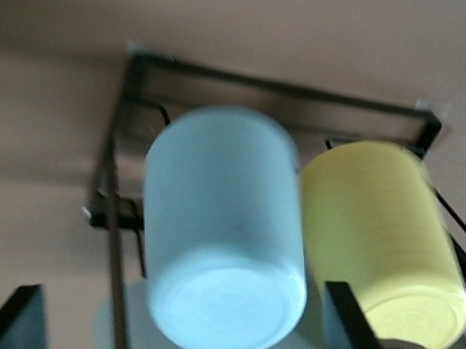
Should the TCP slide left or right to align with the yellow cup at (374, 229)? right
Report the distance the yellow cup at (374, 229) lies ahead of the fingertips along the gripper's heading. 4.8 cm
